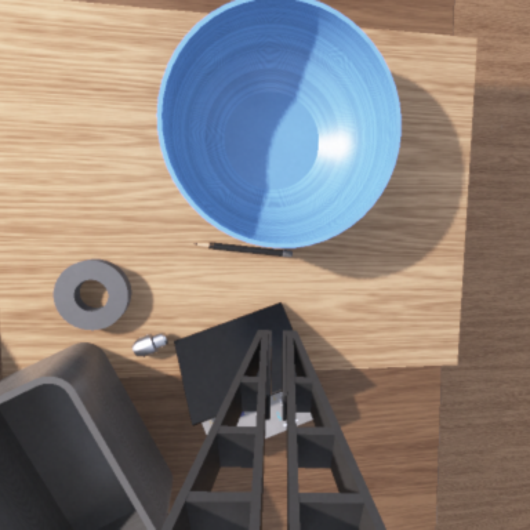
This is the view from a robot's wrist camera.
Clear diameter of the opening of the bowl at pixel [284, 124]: 0.207 m
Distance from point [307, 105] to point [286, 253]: 0.157 m
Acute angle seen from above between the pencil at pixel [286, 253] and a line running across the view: 6°
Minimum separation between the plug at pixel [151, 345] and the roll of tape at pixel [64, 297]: 0.028 m
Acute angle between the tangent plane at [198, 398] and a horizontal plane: 45°
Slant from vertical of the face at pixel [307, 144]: 90°
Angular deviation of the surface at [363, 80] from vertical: 22°
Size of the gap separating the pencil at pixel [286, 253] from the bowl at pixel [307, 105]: 0.032 m
